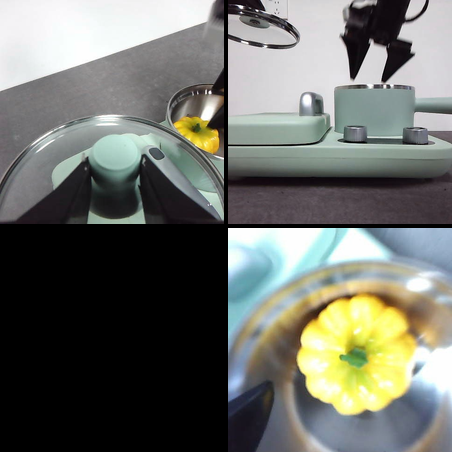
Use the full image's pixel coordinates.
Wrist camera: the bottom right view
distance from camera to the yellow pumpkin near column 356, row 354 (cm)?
16.7 cm
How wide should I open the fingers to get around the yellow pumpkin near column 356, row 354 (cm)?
7.2 cm
